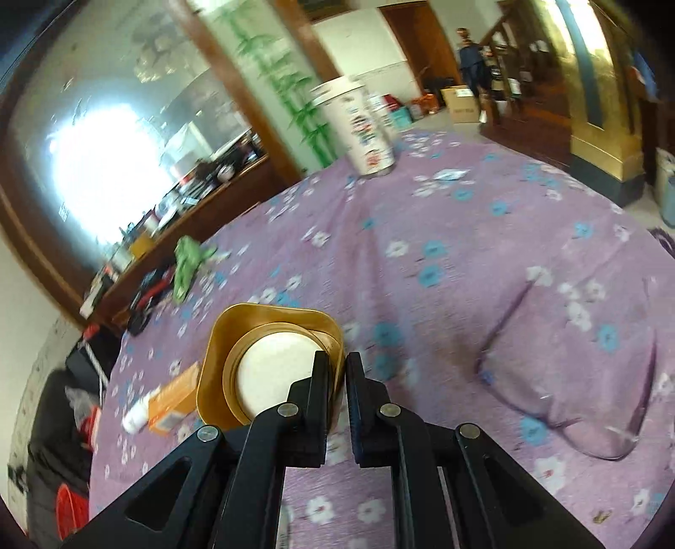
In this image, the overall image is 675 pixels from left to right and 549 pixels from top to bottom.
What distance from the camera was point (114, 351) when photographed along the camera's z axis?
97.3 cm

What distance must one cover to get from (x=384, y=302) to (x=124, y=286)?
1047mm

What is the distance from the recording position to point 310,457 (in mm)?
66

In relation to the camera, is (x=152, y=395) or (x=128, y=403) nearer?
(x=152, y=395)

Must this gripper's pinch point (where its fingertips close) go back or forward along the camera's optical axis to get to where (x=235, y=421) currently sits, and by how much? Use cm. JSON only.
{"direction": "back", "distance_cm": 2.5}

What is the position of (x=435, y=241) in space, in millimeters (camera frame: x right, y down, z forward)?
(100, -49, 235)

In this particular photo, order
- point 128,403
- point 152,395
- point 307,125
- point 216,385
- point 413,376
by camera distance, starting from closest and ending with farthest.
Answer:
point 216,385, point 413,376, point 152,395, point 128,403, point 307,125

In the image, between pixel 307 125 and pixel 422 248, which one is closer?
pixel 422 248

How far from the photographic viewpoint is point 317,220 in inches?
15.52

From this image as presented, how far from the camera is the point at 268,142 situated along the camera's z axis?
2.078 ft

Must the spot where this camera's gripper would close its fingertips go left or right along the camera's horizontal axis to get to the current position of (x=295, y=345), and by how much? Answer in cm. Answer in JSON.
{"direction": "left", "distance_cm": 1.9}

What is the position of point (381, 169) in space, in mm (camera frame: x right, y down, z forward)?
(83, -208, 402)

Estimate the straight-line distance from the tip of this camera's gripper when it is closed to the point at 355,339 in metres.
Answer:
0.081

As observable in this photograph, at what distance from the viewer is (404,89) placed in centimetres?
283.2

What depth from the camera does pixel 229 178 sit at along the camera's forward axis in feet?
2.025

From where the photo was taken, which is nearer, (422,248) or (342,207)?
(422,248)

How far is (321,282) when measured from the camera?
28.5 cm

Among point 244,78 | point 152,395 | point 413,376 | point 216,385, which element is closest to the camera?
point 216,385

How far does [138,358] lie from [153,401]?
23.1cm

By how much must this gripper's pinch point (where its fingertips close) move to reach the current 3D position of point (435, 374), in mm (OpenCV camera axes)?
(66, 18, 27)

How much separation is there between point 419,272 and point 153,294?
0.573 metres

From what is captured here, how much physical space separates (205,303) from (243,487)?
1.300 ft

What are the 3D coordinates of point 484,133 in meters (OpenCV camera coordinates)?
(1.482, -1.539, 1.853)

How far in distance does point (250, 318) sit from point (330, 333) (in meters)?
0.040

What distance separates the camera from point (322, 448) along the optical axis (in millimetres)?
67

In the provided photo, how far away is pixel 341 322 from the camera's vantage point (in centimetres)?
22.9

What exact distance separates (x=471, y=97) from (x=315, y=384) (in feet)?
11.058
